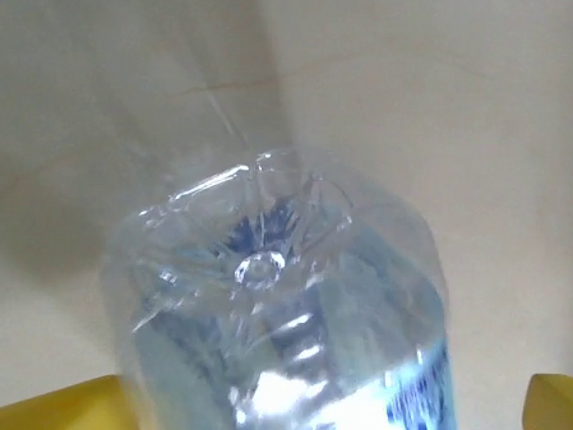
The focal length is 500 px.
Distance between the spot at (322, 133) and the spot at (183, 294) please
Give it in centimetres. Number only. 5.0
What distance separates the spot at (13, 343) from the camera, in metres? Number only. 0.114
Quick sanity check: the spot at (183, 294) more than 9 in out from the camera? No
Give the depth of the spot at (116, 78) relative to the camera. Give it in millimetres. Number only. 98
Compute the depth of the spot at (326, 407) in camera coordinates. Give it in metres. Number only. 0.090
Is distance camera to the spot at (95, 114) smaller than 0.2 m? Yes
